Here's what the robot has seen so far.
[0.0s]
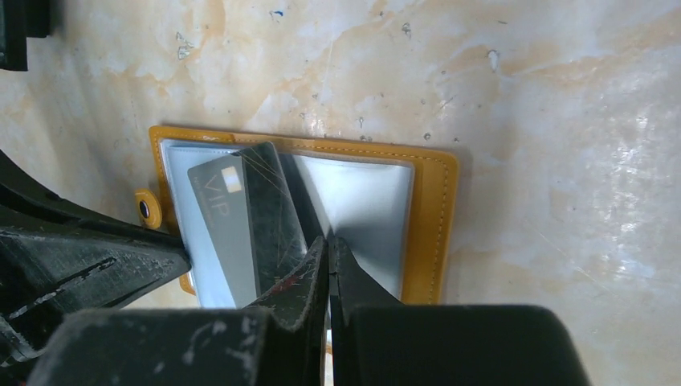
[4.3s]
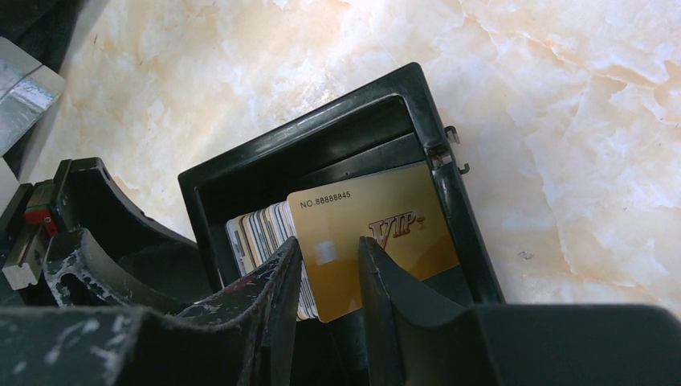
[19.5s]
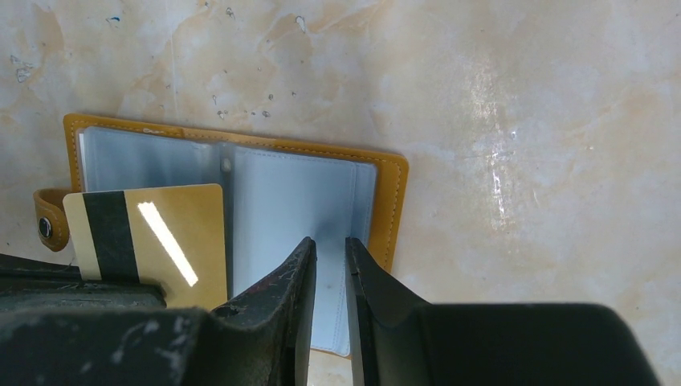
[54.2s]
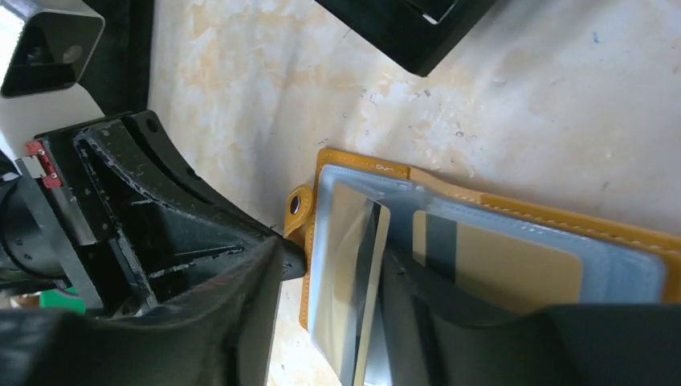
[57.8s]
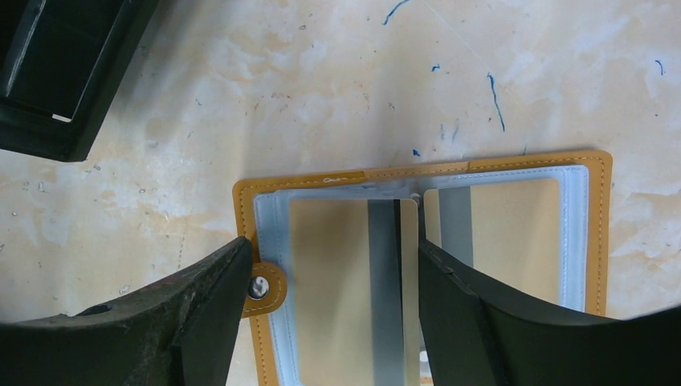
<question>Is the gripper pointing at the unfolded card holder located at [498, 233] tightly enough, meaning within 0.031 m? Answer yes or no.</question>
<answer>No</answer>
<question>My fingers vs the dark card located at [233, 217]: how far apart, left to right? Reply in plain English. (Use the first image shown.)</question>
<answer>0.045 m left to line up with the dark card located at [233, 217].</answer>
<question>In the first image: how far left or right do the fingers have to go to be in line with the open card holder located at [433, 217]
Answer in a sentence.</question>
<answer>That's 0.039 m right.</answer>
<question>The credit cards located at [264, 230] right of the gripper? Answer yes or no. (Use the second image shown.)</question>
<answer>No</answer>
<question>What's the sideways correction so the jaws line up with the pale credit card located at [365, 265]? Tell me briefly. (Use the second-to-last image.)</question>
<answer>Just about 0.014 m right.</answer>
